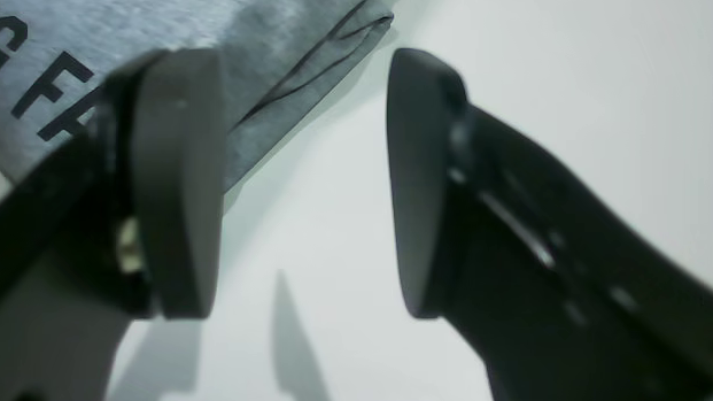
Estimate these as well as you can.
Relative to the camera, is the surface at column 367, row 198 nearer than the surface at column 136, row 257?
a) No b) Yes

a)

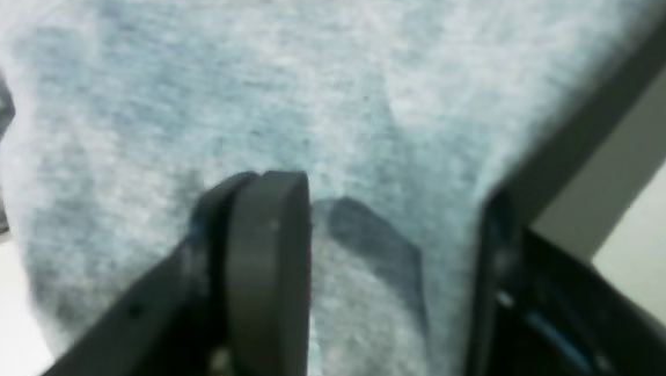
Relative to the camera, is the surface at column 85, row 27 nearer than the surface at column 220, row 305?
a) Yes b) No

b)

